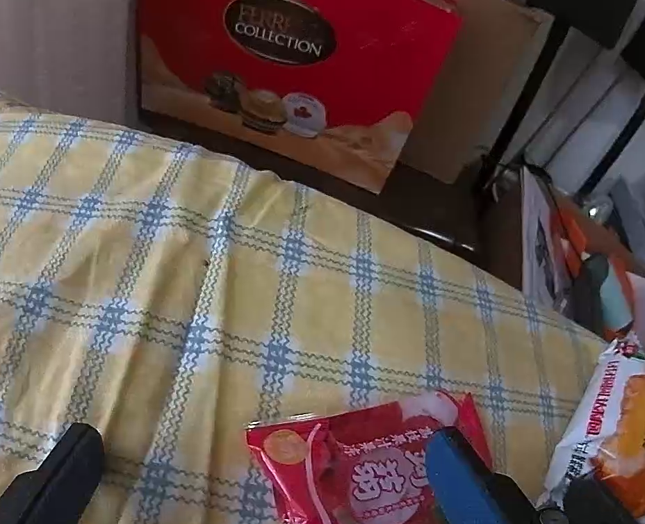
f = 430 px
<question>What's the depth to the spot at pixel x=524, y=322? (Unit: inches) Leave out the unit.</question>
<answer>7.2</answer>
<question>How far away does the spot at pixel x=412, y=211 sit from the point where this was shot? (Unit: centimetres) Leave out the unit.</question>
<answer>50.9</answer>
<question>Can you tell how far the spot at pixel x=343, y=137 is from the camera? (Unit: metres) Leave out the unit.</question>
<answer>0.461</answer>
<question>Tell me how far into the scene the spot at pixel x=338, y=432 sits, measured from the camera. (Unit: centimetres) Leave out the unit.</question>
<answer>11.8</answer>
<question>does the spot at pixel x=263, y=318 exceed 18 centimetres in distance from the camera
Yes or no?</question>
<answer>No.</answer>
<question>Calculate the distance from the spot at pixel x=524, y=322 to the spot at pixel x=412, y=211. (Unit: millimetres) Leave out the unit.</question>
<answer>339</answer>
